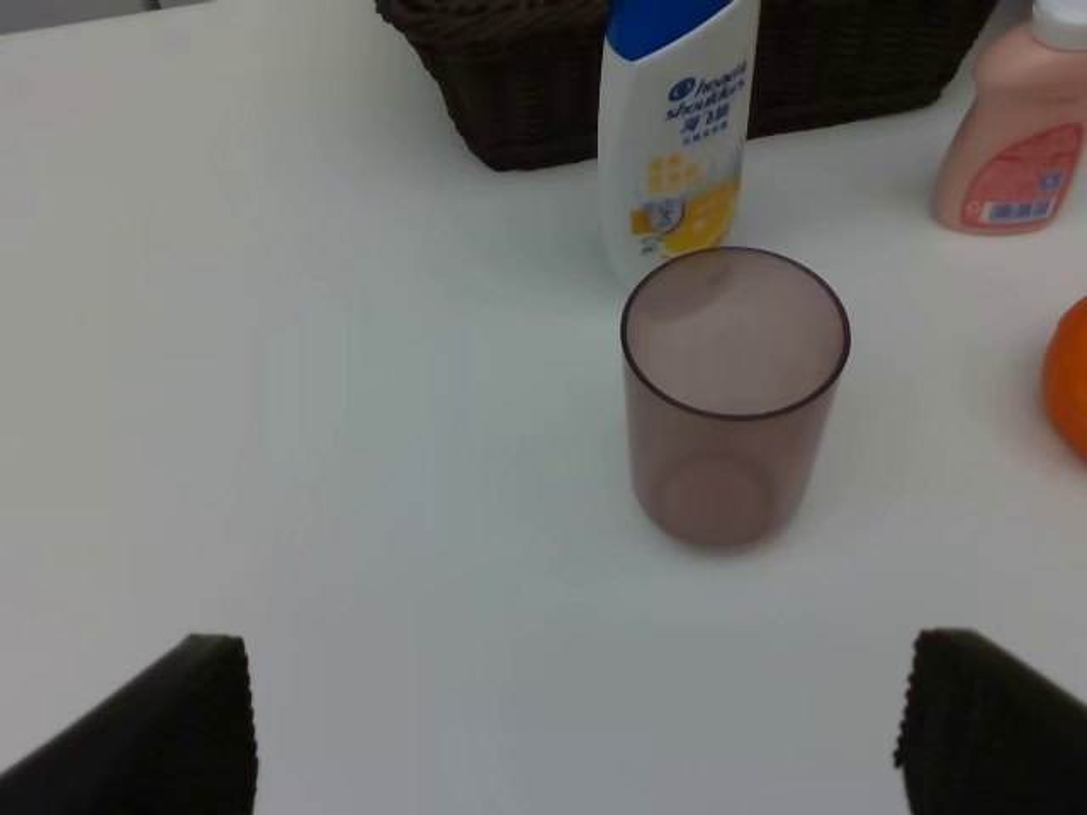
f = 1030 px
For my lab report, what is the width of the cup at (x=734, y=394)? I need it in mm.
The cup at (x=734, y=394): about 67 mm.
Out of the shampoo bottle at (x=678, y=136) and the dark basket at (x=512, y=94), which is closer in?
the shampoo bottle
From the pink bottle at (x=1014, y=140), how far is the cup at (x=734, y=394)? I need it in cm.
Close to 17.9 cm.
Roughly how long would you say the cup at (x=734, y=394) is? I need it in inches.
Probably 4.3 in.
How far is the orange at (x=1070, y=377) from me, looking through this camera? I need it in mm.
About 388 mm from the camera.
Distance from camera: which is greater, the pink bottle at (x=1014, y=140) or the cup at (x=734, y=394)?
The pink bottle is farther.
